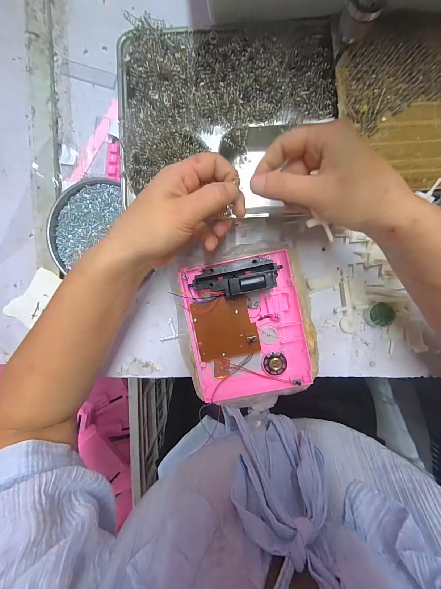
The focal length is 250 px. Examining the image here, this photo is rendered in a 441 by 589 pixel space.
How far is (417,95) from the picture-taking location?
0.288 meters

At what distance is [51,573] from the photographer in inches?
6.28

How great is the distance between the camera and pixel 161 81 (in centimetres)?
27.9

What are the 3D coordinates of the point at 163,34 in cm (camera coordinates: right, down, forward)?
(-6.4, -29.0, 28.4)

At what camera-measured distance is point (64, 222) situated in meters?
0.333

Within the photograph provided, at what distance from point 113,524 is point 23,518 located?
10.1cm

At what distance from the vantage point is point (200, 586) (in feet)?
0.543

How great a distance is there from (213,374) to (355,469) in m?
0.172

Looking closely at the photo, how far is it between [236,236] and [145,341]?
19.2 cm

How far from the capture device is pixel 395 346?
1.106 ft

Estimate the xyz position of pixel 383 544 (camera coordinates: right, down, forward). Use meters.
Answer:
(0.119, 0.183, 0.186)

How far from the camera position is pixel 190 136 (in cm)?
29.2

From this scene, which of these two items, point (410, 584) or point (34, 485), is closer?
point (410, 584)

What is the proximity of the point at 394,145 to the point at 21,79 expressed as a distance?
0.471 m

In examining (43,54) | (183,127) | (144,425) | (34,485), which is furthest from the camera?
(144,425)

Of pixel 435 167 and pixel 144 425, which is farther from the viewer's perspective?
pixel 144 425

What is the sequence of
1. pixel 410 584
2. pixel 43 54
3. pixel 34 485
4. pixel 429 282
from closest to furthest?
pixel 410 584 < pixel 34 485 < pixel 429 282 < pixel 43 54

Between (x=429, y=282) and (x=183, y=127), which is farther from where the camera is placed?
(x=183, y=127)

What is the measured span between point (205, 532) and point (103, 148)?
1.419 ft

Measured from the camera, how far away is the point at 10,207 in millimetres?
342

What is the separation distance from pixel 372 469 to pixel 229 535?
0.484ft

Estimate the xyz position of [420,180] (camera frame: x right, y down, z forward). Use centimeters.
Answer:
(23.1, -13.1, 29.3)

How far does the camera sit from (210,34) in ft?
0.944
